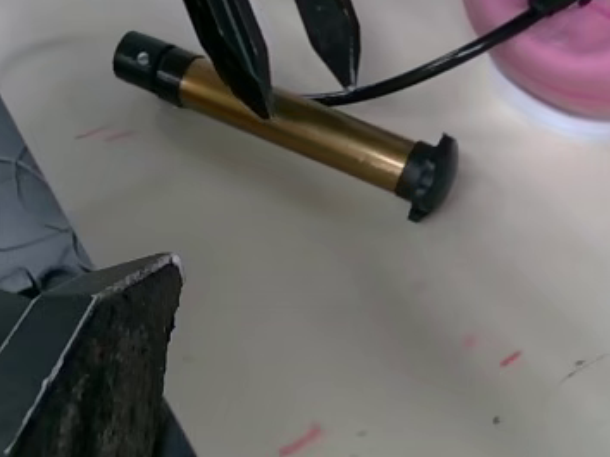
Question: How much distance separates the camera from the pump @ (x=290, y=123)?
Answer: Its depth is about 33.5 cm.

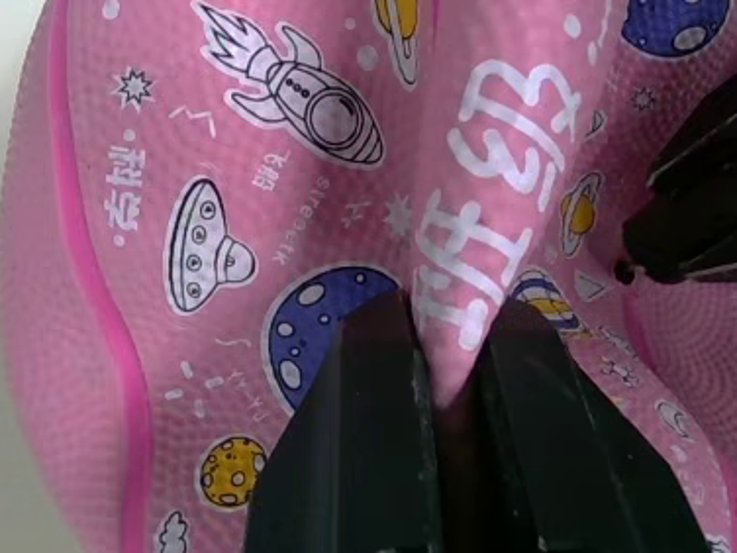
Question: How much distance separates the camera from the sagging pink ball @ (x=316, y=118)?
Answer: Its depth is about 12.1 cm.

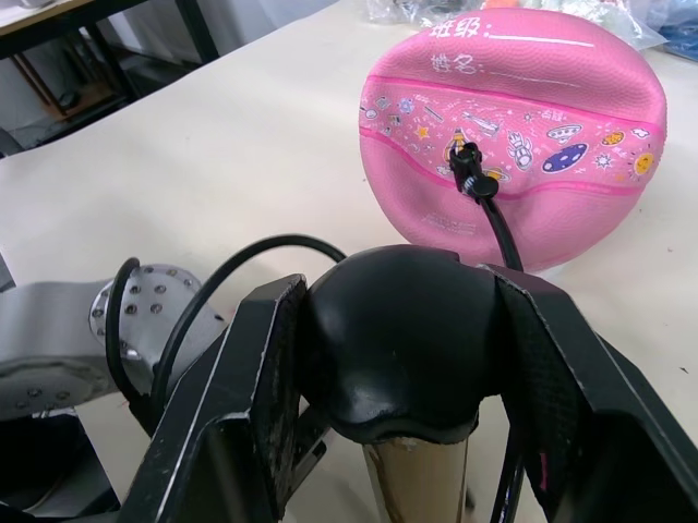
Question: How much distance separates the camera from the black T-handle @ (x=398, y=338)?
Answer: Its depth is about 7.4 cm.

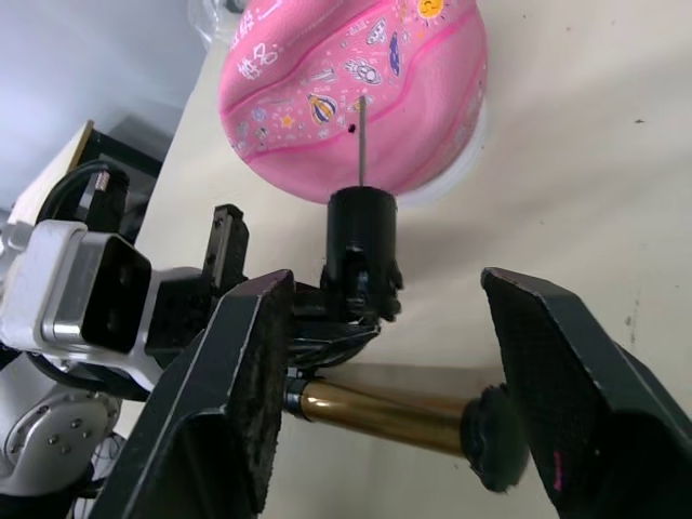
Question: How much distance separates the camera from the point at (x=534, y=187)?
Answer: Its depth is about 24.5 cm.

